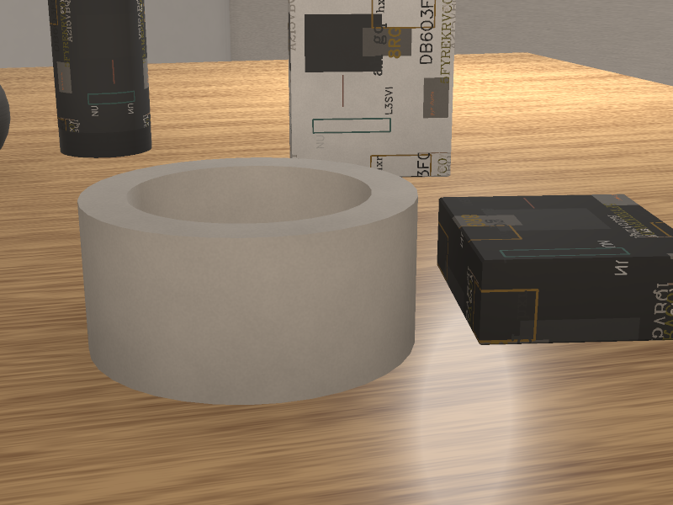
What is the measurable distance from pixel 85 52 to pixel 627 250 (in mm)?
371

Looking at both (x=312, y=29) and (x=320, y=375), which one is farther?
(x=312, y=29)

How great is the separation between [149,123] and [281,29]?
3383 mm

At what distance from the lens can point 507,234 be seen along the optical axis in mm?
341

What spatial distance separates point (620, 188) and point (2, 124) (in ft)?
1.078

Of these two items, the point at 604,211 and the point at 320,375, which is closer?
the point at 320,375

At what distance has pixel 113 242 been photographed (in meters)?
0.280

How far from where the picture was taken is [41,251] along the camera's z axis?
0.420 metres

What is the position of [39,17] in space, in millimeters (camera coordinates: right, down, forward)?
(-1016, -806, 3474)

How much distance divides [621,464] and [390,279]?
0.272 ft

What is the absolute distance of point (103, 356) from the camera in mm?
299

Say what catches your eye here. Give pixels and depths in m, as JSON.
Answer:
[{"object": "box", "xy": [558, 268], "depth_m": 0.315}]

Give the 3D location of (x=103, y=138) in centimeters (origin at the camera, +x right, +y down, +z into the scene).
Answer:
(-13.8, -6.7, 59.9)

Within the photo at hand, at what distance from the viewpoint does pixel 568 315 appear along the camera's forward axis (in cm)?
32.0

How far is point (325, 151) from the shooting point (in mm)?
543

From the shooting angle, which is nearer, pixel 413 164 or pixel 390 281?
pixel 390 281

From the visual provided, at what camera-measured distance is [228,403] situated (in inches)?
11.04

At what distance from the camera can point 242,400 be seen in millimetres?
280
